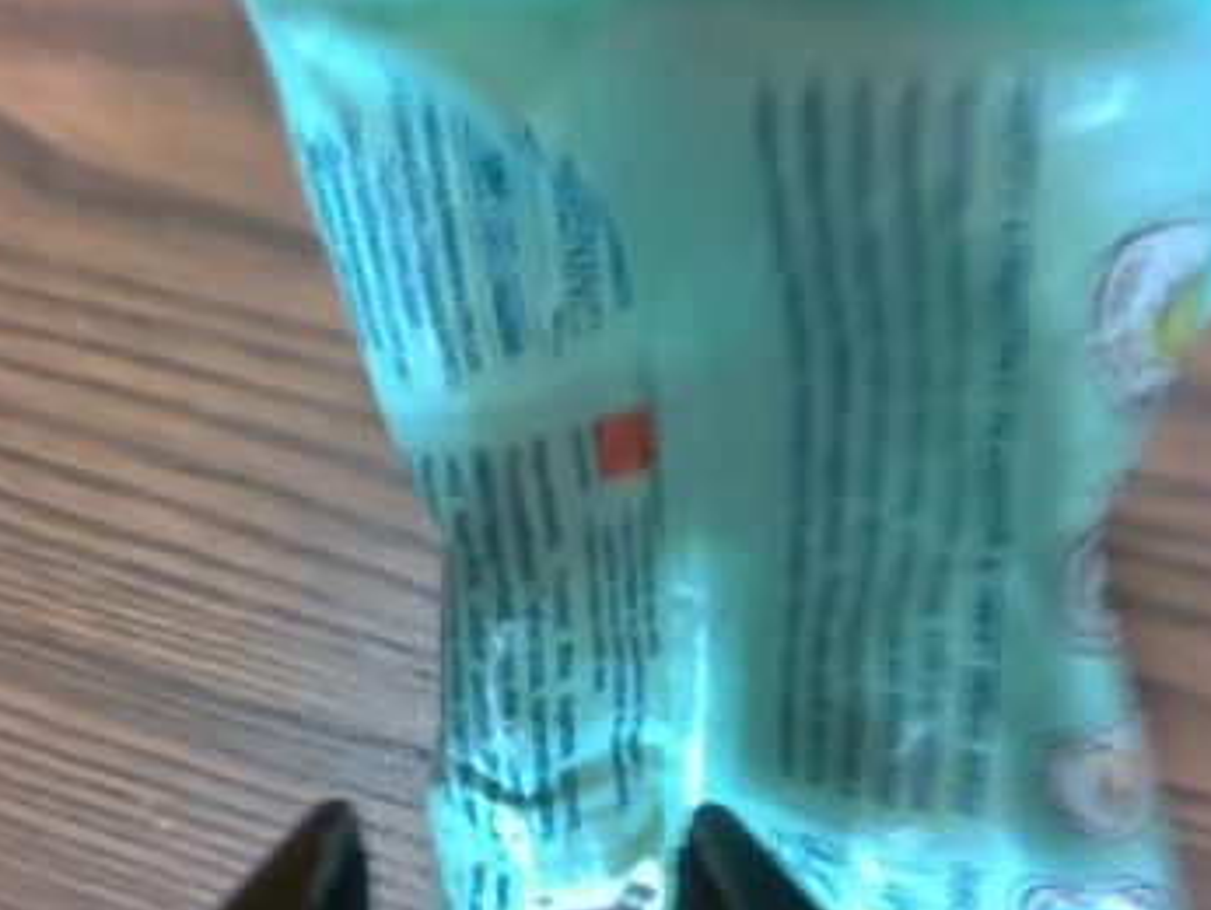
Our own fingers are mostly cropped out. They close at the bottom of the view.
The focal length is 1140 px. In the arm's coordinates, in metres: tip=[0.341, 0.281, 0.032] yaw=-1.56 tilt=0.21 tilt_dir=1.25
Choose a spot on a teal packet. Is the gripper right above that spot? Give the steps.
Teal packet: pixel (810, 173)
Going straight down, the gripper lands at: (556, 718)
Gap right in the image ≈ 0.021 m
Gap up in the image ≈ 0.054 m
Image right, in the arm's axes = (cos(yaw), sin(yaw)) = (cos(-1.56), sin(-1.56)) = (0.011, -1.000)
Image up, in the arm's axes = (-sin(yaw), cos(yaw)) = (1.000, 0.011)
Move = gap right * image right + gap up * image up = 0.021 * (0.011, -1.000) + 0.054 * (1.000, 0.011) = (0.054, -0.020) m
New position = tip + move = (0.341, 0.281) + (0.054, -0.020) = (0.395, 0.261) m
Distance to move = sqrt(0.054^2 + (-0.020)^2) = 0.058 m
Lined up (within 0.02 m)? 0.058 >= 0.02, so no
